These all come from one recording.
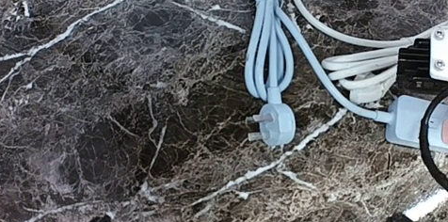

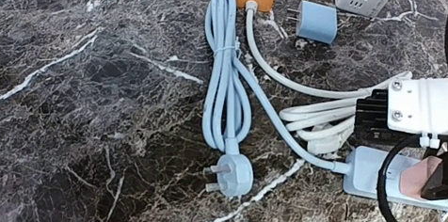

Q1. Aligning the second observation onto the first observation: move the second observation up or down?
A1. Up

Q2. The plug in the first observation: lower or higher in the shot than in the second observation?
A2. Higher

